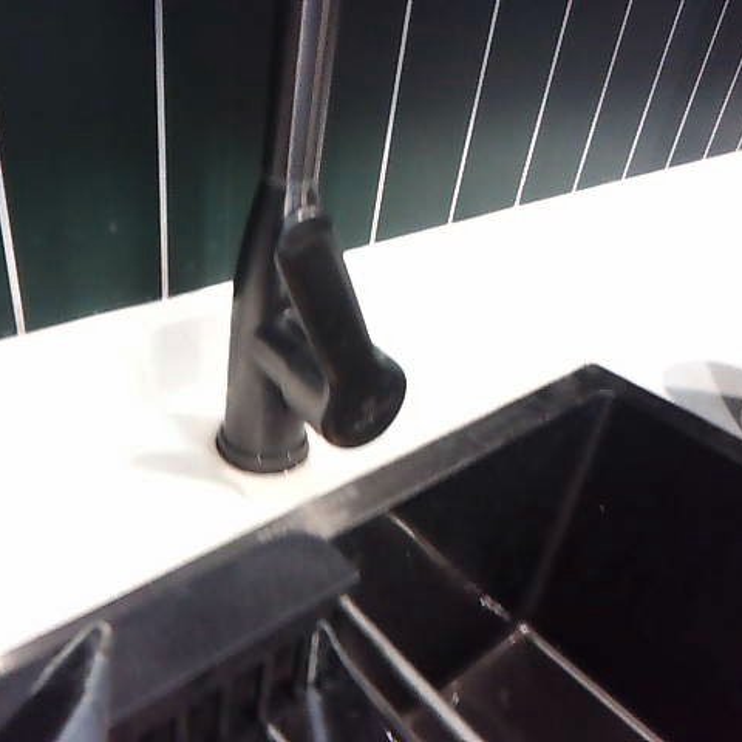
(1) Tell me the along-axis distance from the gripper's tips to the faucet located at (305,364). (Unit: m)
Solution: 0.185 meters along the approach axis.
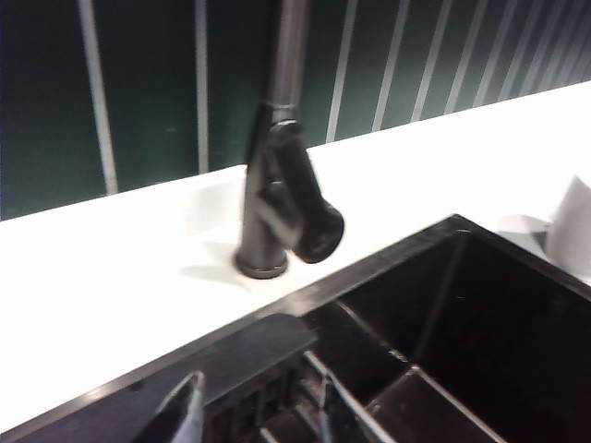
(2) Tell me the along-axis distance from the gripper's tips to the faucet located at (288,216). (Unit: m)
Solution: 0.182 meters along the approach axis.
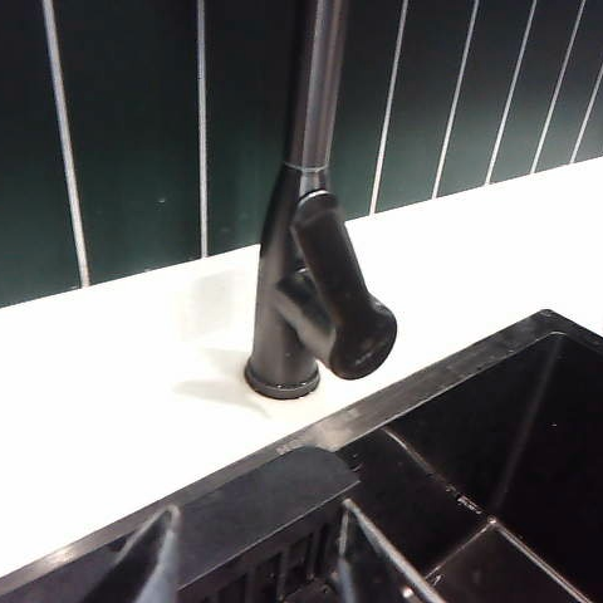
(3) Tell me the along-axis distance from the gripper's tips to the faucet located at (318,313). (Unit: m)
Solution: 0.182 meters along the approach axis.
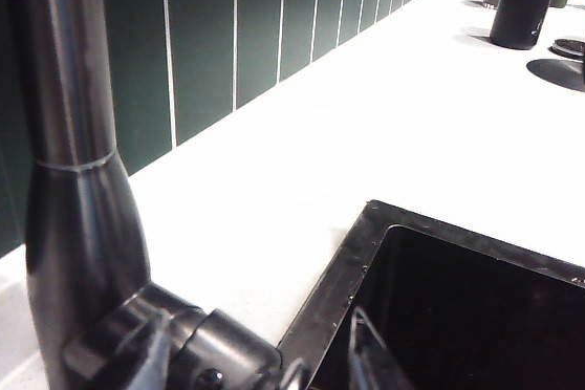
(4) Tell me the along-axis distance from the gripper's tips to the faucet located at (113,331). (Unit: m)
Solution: 0.044 meters along the approach axis.
